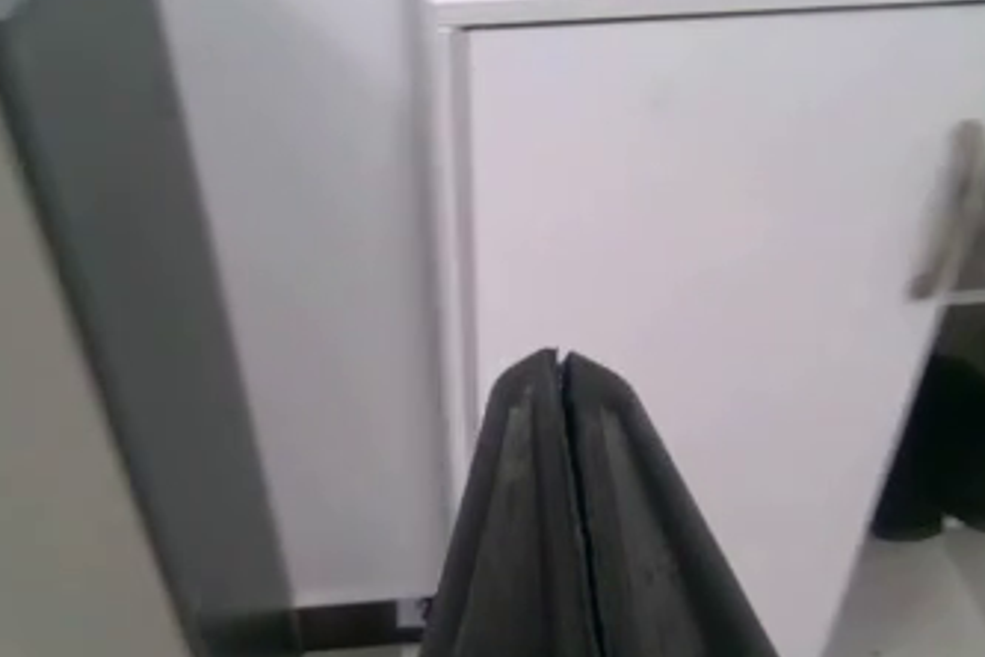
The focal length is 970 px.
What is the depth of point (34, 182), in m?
0.423
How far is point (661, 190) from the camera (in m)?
0.452
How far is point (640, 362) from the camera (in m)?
0.516
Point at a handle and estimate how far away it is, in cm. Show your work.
Pixel: (968, 164)
Endpoints: (933, 296), (980, 122)
Apparent size = sqrt((980 - 933)^2 + (296 - 122)^2) = 180 px
True size ≈ 9.0 cm
Distance = focal length * true size / apparent size = 970 * 9.0 / 180 = 48.5 cm
